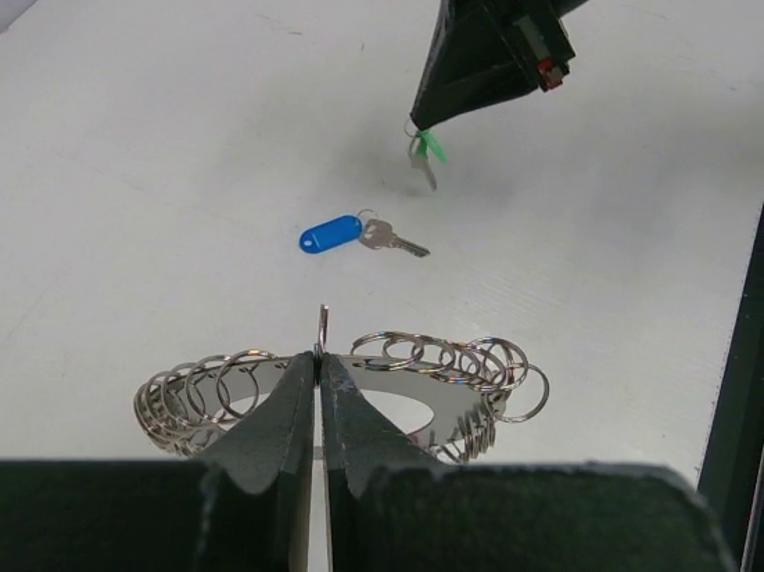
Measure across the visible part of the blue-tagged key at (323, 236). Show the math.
True span ≈ 4.9 cm
Edges: (299, 246), (360, 223)
Span in pixels = √((360 − 299)² + (246 − 223)²) = 65 px
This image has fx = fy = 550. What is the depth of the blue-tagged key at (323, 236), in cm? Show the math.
Distance = focal length × true span / span in pixels = 550 × 4.9 / 65 = 41.5 cm
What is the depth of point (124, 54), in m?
0.52
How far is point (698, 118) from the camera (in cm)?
43.7
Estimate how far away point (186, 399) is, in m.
0.19
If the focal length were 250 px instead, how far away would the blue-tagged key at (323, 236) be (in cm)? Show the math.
Distance = focal length × true span / span in pixels = 250 × 4.9 / 65 = 18.8 cm
